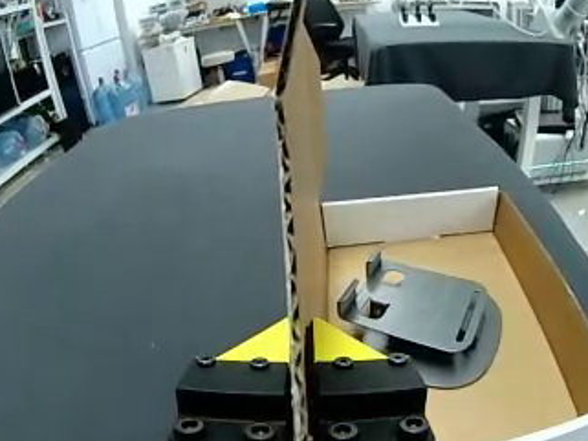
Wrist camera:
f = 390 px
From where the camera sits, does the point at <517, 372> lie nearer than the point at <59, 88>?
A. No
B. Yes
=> B.
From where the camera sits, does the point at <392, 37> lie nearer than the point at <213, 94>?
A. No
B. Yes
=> B.
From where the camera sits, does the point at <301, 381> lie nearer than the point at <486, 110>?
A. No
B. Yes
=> B.
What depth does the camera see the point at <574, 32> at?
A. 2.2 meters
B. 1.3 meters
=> B.
